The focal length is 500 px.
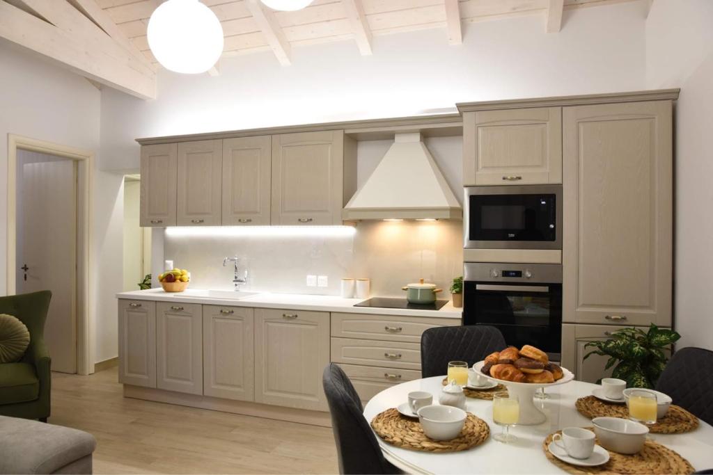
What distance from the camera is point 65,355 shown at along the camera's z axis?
196 inches

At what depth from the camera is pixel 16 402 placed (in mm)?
3211

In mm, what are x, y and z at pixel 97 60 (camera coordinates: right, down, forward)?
(-2178, -1489, 4219)

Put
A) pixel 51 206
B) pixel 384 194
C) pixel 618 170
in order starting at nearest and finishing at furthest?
pixel 618 170
pixel 384 194
pixel 51 206

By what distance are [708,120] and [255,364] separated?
3217mm

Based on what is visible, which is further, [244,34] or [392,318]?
[244,34]

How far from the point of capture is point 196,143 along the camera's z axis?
4.33m

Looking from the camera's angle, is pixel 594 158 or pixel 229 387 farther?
pixel 229 387

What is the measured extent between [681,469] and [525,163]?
7.23 ft

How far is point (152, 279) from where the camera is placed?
15.8 ft

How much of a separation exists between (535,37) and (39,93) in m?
4.23

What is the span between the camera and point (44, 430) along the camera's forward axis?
87.6 inches

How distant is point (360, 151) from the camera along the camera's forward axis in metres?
4.15

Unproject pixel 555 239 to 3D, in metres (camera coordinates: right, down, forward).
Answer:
(1.25, 0.01, 3.13)

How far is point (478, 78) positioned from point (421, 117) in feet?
2.04

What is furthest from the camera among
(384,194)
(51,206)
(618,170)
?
(51,206)

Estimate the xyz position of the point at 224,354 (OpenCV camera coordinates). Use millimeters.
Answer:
(-1024, 907, 3887)

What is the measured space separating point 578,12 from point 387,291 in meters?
2.49

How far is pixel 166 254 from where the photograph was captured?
4.82 m

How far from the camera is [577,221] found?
3092mm

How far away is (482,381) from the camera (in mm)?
1991

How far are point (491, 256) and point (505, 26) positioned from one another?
1.80m

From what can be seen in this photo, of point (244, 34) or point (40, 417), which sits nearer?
point (40, 417)
